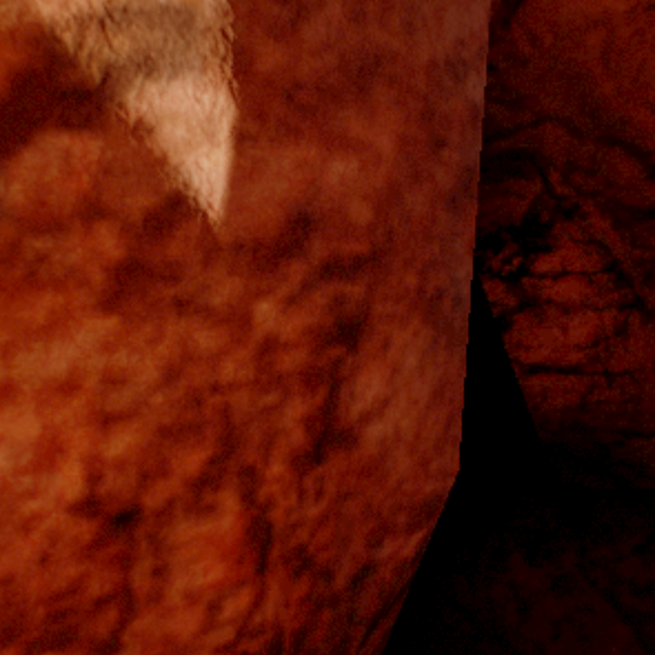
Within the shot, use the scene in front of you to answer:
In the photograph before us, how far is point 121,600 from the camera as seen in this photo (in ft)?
9.29

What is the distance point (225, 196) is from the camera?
8.16ft

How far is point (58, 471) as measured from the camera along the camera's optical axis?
98.4 inches

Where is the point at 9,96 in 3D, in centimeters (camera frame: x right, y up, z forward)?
(-90, 66, 195)

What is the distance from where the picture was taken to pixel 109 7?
80.8 inches

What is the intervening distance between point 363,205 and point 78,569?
1.80 meters

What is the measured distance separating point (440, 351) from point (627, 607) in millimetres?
4103

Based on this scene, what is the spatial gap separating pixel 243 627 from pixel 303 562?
0.37 m

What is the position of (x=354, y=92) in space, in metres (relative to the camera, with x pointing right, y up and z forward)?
(0.12, 1.02, 2.96)

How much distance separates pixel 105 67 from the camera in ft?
6.79

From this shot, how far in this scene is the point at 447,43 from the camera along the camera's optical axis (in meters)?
3.46

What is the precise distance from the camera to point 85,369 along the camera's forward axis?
2403 millimetres

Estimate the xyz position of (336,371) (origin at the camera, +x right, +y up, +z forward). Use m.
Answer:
(0.04, -0.17, 3.11)

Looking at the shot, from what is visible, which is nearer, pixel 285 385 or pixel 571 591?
pixel 285 385

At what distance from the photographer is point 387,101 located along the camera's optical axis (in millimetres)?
3129

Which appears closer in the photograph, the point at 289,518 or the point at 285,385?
the point at 285,385

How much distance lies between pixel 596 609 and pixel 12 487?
19.0ft

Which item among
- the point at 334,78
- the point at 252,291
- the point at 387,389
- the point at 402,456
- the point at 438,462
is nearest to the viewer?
the point at 252,291

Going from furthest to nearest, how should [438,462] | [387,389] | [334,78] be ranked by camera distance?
[438,462], [387,389], [334,78]

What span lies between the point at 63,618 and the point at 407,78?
104 inches

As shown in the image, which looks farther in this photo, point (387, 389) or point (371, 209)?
point (387, 389)

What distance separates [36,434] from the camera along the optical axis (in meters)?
2.40

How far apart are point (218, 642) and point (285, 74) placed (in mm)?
2358
